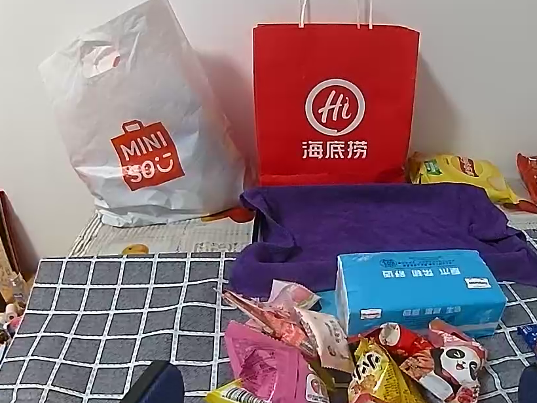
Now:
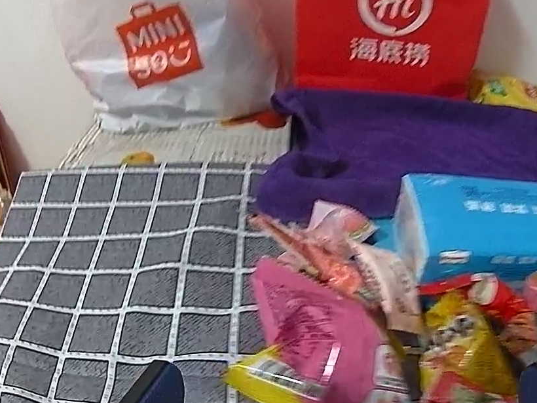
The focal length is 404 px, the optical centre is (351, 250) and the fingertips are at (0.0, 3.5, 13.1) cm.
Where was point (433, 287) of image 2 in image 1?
[357, 337]
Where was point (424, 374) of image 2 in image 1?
[349, 398]
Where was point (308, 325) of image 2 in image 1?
[260, 364]
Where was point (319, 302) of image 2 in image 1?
[267, 347]
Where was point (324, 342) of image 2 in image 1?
[270, 374]
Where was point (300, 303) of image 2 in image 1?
[254, 348]
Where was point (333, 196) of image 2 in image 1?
[286, 276]
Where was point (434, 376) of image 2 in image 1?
[355, 397]
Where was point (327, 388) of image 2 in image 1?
out of view
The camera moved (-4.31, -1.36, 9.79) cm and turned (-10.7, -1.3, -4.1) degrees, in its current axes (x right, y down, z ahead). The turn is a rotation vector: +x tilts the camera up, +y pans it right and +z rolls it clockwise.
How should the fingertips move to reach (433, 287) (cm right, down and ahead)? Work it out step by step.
Same point in image 1: (357, 337)
Lens distortion: small
With the camera's turn undone = (357, 337) rotated by (10.7, 1.3, 4.1) degrees = (363, 261)
Shift in x = 363 − 433 = -70 px
Pixels from centre = 363 − 351 = 12 px
Depth = (focal length × move right − pixels from centre × move ahead) ÷ shift = (404 × (-4.31) − 12 × 9.79) ÷ (-70) = (-1741.24 − 117.48) ÷ (-70) = -1858.72 ÷ (-70) = 26.6 cm
Right of the camera = (x − centre x) × depth ÷ focal length = (433 − 351) × 26.6 ÷ 404 = 5.4 cm
Down from the camera = (y − centre y) × depth ÷ focal length = (287 − 250) × 26.6 ÷ 404 = 2.4 cm
Offset = (right, down, depth) − fingertips = (5.4, 2.4, 26.6) − (0.0, 3.5, 13.1) = (5.4, -1.1, 13.5) cm
If I closed now, would that point be between the fingertips? no
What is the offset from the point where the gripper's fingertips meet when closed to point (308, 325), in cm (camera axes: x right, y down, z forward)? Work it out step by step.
Same point in image 1: (260, 364)
Lens distortion: too large to triangulate
Depth ≈ 19.9 cm
Right of the camera = (x − centre x) × depth ÷ focal length = (308 − 351) × 19.9 ÷ 404 = -2.1 cm
Down from the camera = (y − centre y) × depth ÷ focal length = (325 − 250) × 19.9 ÷ 404 = 3.7 cm
Offset = (right, down, depth) − fingertips = (-2.1, 3.7, 19.9) − (0.0, 3.5, 13.1) = (-2.1, 0.2, 6.8) cm
If I closed now, would that point be between the fingertips? no
